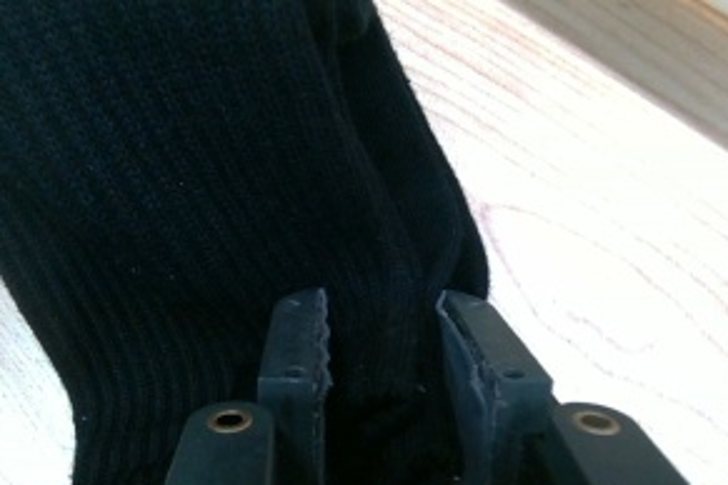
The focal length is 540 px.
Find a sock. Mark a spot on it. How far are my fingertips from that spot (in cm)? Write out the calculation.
Where the fingertips would meet: pixel (374, 341), depth ~ 11.2 cm
Sock: pixel (178, 151), depth ~ 8.2 cm
Forward = object depth - fingertip depth = 8.2 - 11.2 = -3.0 cm
Right of the fingertips ~ -3.2 cm
Down from the fingertips ~ -3.1 cm
Total distance = sqrt(forward**2 + right**2 + down**2) = sqrt((-3.0)**2 + (-3.2)**2 + (-3.1)**2) = 5.4 cm
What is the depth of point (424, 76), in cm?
13.0
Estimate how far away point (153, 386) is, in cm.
9.7
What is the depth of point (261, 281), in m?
0.095
